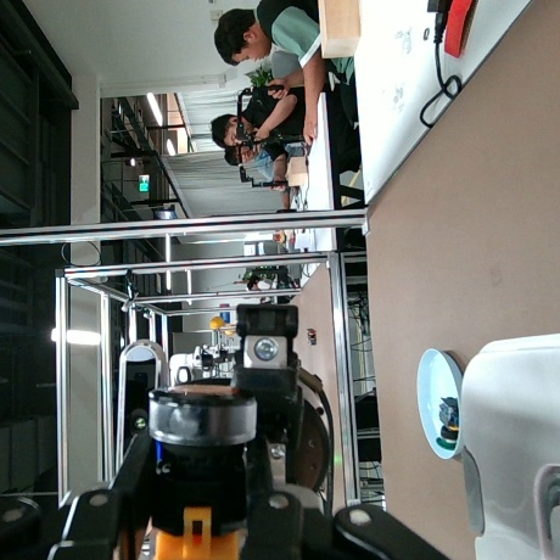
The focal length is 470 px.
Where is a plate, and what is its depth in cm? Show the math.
Location: (438, 370)
Opposite edges: (439, 351), (441, 458)
Apparent span = √((441 - 439)² + (458 - 351)²) = 107 px
Real span ≈ 18.0 cm
Depth = focal length · real span / apparent span = 470 · 18.0 / 107 = 79.1 cm
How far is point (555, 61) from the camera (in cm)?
48.9
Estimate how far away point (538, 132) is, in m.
0.52
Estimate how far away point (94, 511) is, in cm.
11.2
